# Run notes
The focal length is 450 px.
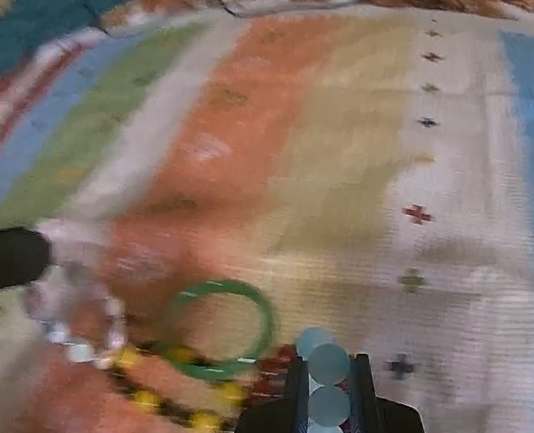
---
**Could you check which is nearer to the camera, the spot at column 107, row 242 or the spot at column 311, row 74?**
the spot at column 107, row 242

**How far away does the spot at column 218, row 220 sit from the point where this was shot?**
332 millimeters

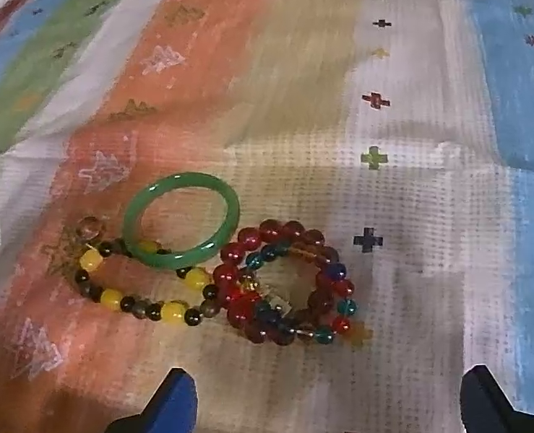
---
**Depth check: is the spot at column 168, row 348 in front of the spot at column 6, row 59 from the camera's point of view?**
yep

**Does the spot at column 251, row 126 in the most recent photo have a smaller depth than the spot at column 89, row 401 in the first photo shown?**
nope

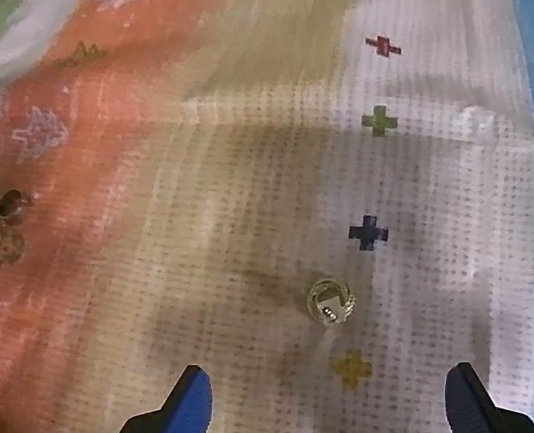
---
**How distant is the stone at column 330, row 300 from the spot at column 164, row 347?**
70 millimeters

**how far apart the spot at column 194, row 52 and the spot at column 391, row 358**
194 millimeters

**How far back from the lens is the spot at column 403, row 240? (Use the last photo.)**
176 millimeters

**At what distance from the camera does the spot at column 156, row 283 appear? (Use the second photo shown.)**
253 millimeters

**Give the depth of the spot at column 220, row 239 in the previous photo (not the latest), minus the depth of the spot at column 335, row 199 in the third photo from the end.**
-62 millimeters

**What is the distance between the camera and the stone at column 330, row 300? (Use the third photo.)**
171 millimeters

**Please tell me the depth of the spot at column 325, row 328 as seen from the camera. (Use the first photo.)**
256 millimeters

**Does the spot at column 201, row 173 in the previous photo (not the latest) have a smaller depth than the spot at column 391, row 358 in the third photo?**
nope

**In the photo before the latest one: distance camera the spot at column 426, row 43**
332 millimeters

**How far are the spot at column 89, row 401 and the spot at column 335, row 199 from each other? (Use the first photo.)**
221 millimeters

